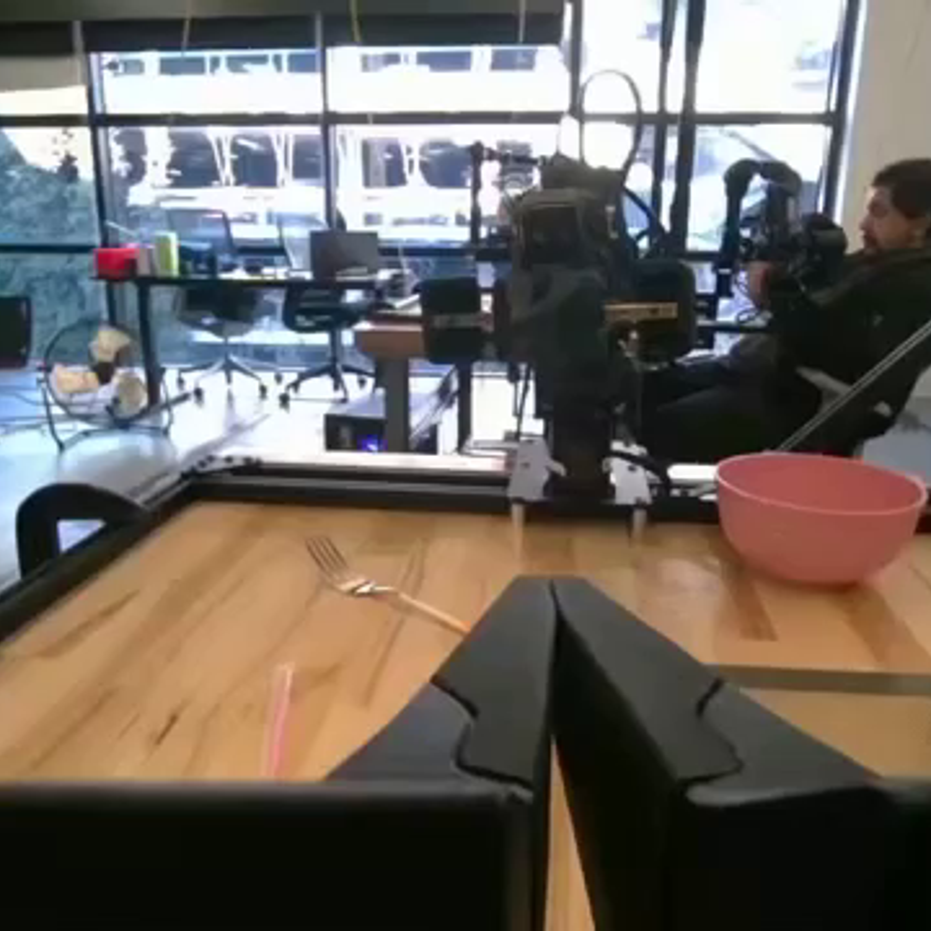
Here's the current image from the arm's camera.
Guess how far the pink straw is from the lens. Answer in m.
0.504 m
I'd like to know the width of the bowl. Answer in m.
0.136 m
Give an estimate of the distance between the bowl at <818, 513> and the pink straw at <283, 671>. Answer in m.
0.374 m
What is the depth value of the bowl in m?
0.582 m
